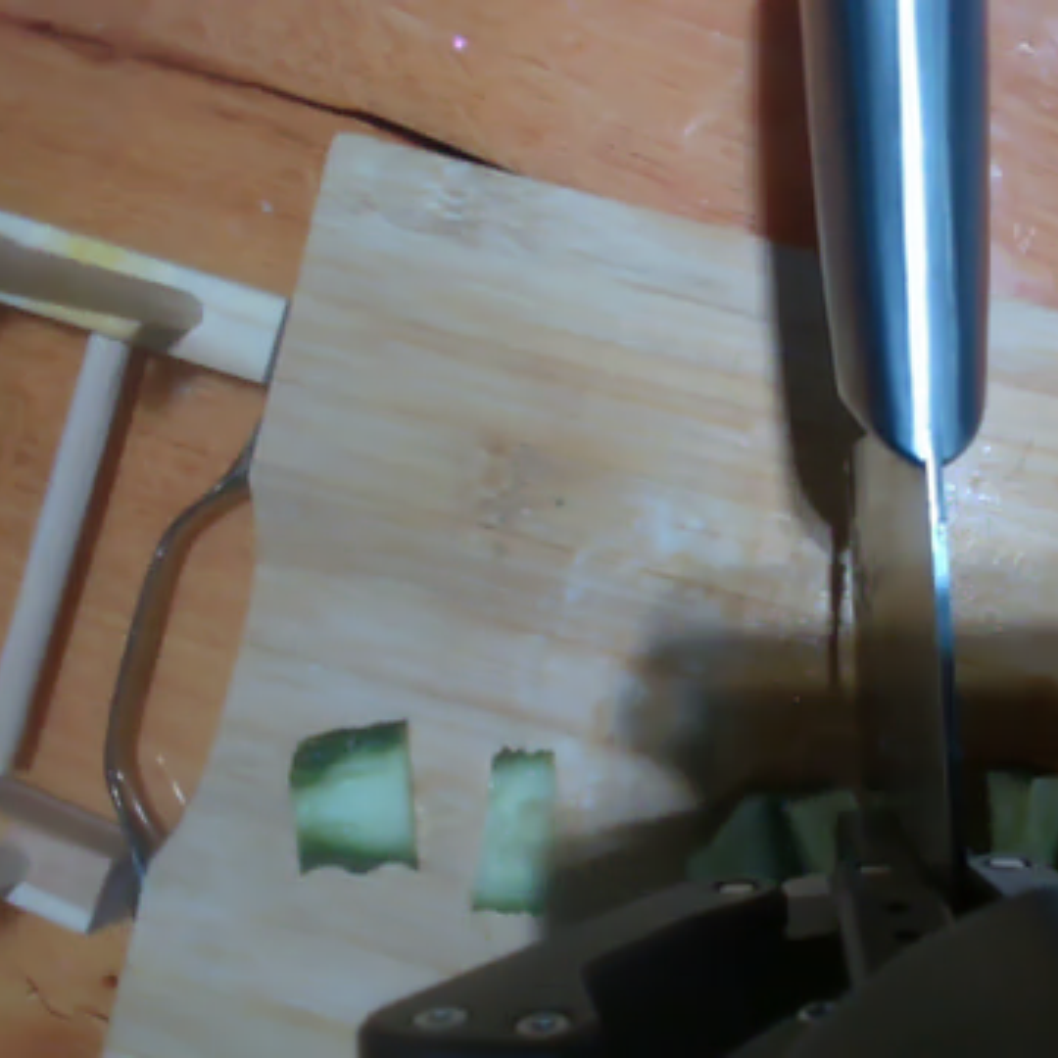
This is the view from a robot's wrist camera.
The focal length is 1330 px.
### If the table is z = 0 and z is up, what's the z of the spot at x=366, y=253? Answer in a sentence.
It's 1.7 cm up.

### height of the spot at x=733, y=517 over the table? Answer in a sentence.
It's 1.6 cm up.

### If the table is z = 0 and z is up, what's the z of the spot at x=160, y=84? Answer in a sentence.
It's 0.0 cm up.

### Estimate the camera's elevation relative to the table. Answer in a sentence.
The camera is at 29.2 cm.

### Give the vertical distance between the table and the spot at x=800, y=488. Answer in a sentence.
It's 1.6 cm up.

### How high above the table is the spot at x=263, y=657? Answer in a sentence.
Its height is 1.6 cm.

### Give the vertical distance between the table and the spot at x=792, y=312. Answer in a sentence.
It's 1.6 cm up.

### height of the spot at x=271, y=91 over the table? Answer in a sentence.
It's 0.0 cm up.

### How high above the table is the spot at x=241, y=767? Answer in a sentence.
Its height is 1.6 cm.

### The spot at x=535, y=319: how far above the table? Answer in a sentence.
It's 1.7 cm up.

